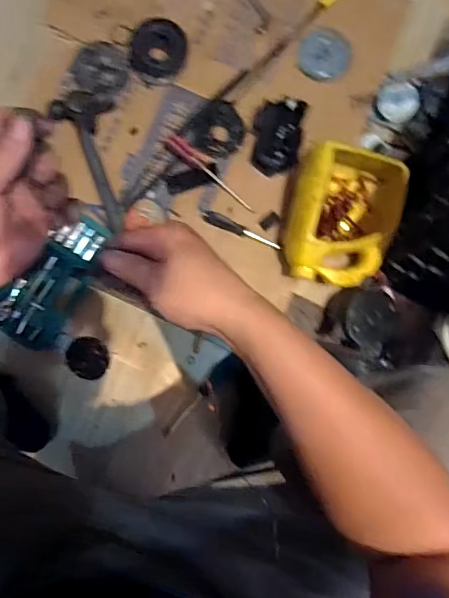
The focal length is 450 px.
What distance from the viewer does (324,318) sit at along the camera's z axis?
0.87 m

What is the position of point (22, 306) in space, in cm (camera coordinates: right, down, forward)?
(-36.3, 1.7, 76.2)

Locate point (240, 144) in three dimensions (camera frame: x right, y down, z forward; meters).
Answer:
(0.021, -0.280, 0.878)

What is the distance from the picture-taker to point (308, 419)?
0.33 metres

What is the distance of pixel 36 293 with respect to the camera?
29.99 inches

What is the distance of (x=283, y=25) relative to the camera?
3.083 feet

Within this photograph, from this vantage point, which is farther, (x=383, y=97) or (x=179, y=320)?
(x=383, y=97)

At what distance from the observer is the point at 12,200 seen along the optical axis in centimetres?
31.1

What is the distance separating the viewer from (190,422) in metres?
0.80

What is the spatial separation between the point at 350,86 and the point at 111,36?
0.48 metres

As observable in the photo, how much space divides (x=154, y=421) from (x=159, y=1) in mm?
815

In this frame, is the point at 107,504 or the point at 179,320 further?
the point at 107,504

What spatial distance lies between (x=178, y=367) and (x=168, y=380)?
0.03 meters

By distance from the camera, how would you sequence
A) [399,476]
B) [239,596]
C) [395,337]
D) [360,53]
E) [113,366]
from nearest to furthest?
[399,476]
[239,596]
[113,366]
[395,337]
[360,53]

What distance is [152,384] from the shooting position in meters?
0.81

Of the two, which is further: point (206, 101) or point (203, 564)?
point (206, 101)

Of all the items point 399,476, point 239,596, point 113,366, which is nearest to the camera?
point 399,476

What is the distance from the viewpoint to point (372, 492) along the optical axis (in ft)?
1.02

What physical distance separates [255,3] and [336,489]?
93.9 cm

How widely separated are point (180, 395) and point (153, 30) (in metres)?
0.67

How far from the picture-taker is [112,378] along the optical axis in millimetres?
798

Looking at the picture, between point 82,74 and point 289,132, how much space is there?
15.66 inches

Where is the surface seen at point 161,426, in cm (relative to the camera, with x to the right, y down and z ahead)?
(-11.9, 23.5, 78.7)
